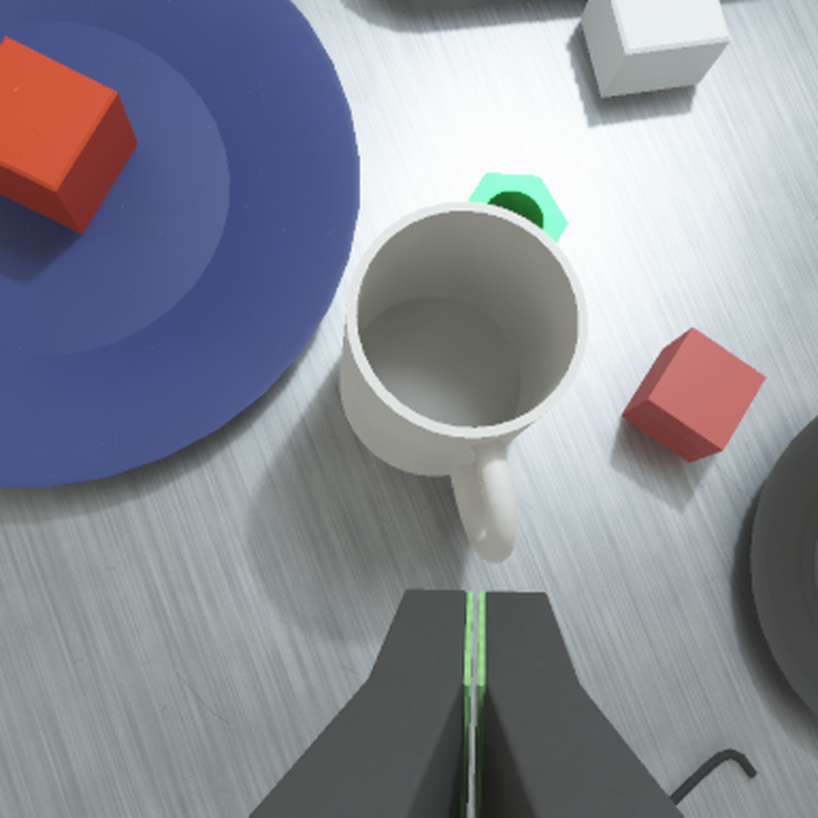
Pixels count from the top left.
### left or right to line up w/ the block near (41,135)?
left

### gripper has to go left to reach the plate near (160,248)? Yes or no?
yes

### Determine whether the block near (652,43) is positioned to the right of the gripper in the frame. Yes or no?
yes

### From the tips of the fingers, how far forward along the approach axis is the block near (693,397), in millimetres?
257 millimetres

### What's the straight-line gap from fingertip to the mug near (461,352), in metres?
0.283 metres

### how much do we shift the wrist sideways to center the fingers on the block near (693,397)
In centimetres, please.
right by 7.8 centimetres

